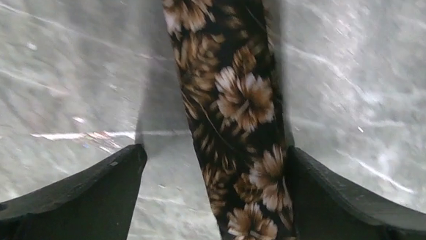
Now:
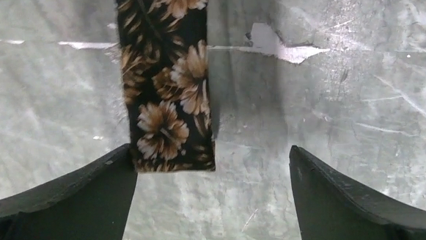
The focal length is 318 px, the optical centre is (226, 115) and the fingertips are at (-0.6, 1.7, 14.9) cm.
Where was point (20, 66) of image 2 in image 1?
[0, 156]
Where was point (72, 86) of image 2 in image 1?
[49, 171]
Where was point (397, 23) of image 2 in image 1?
[346, 102]
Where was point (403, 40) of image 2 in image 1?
[353, 116]
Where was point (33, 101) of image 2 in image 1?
[15, 184]
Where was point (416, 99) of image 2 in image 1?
[375, 165]
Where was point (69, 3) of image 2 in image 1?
[38, 103]
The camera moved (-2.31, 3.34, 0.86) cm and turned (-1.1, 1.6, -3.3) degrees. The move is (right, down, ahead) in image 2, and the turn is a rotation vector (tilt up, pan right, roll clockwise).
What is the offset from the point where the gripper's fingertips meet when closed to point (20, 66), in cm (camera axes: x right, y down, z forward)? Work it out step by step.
Match in image 1: (0, 156)
Lens distortion: small
Without the rotation = (0, 156) rotated by (1.1, -1.6, 3.3) degrees = (-15, 137)
Shift in y = 137 - 66 = 71 px
Pixels from centre = 137 - 115 = 22 px
Depth = (focal length · move down - pixels from centre · move ahead) / shift = (318 · 3.34 - 22 · 0.86) / 71 = (1062.12 - 18.92) / 71 = 1043.2 / 71 = 14.7 cm
Right of the camera ≈ -9.7 cm
Down from the camera ≈ -2.3 cm
Offset = (right, down, depth) - fingertips = (-9.7, -2.3, 14.7) - (-0.6, 1.7, 14.9) = (-9.1, -4.0, -0.2) cm
Between the fingers? no
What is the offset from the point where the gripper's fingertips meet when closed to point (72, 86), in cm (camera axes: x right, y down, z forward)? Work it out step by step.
Match in image 1: (49, 171)
Lens distortion: small
Without the rotation = (49, 171) rotated by (1.1, -1.6, 3.3) degrees = (35, 155)
Shift in y = 155 - 86 = 69 px
Pixels from centre = 155 - 115 = 40 px
Depth = (focal length · move down - pixels from centre · move ahead) / shift = (318 · 3.34 - 40 · 0.86) / 69 = (1062.12 - 34.4) / 69 = 1027.72 / 69 = 14.9 cm
Right of the camera = (x - centre x) · depth / focal length = (72 - 226) · 14.9 / 318 = -7.2 cm
Down from the camera = (y - centre y) · depth / focal length = (86 - 115) · 14.9 / 318 = -1.4 cm
Offset = (right, down, depth) - fingertips = (-7.2, -1.4, 14.9) - (-0.6, 1.7, 14.9) = (-6.6, -3.1, 0.0) cm
Between the fingers? no
